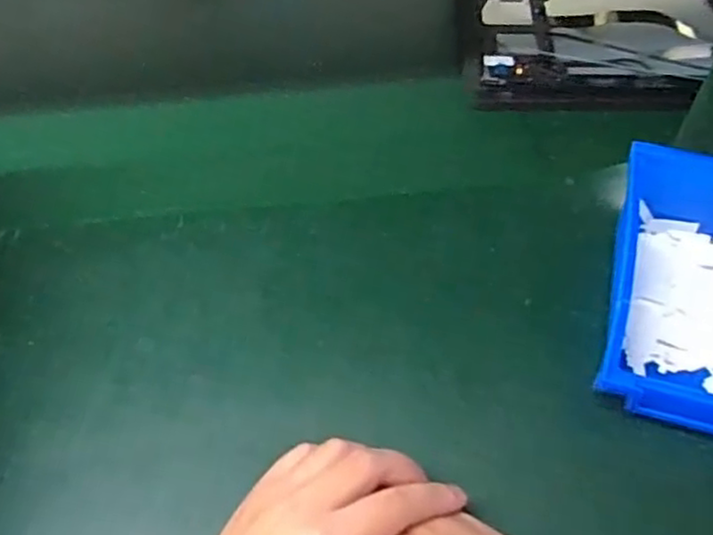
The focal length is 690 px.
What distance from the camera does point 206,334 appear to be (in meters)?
0.426

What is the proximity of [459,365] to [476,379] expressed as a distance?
0.012 m

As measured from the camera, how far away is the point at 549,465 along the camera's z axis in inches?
14.97

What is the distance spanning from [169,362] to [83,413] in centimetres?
5.4

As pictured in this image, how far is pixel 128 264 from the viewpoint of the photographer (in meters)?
0.452

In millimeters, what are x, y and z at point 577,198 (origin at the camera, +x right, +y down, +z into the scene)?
(153, -49, 477)

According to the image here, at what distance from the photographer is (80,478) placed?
0.384 meters

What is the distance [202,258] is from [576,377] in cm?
24.1

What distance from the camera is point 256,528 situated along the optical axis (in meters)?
0.321

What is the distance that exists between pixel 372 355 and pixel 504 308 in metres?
0.088

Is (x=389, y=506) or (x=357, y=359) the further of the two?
(x=357, y=359)

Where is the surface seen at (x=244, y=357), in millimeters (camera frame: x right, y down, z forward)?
(-67, 51, 416)

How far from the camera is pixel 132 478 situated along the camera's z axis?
1.258 feet

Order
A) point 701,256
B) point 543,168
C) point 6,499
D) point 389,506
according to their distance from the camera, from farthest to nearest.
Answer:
point 543,168, point 701,256, point 6,499, point 389,506

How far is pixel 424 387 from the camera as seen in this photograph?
15.78 inches

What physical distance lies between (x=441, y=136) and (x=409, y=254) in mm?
124

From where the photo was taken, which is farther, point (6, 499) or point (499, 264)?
point (499, 264)

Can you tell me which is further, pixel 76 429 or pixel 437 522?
pixel 76 429

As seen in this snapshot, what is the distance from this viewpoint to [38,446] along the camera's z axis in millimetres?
390

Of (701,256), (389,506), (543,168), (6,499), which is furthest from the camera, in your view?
(543,168)

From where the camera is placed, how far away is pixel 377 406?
15.55 inches

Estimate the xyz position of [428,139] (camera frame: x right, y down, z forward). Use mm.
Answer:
(56, -101, 531)

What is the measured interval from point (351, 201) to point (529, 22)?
0.231 metres
